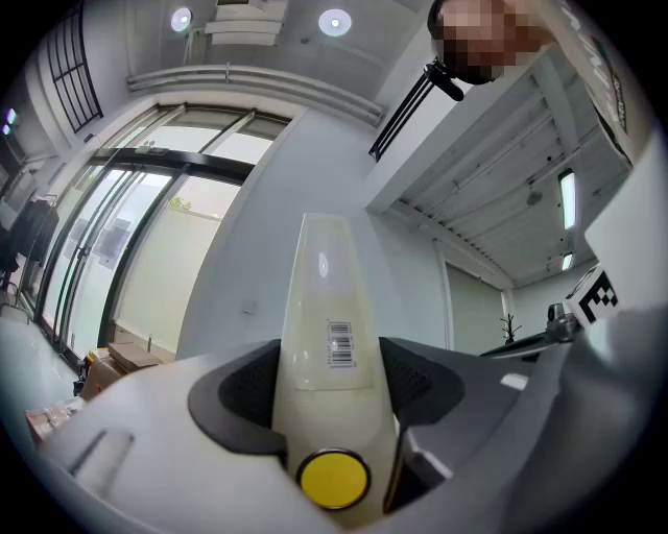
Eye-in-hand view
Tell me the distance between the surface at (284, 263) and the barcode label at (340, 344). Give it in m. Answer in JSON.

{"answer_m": 1.058}

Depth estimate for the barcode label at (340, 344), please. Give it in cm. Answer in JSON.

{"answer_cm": 8.1}

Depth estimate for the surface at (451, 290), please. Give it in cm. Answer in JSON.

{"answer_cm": 193.7}

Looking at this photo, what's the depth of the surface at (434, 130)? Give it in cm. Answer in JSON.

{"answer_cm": 79.9}

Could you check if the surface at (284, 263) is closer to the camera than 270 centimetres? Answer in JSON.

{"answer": true}

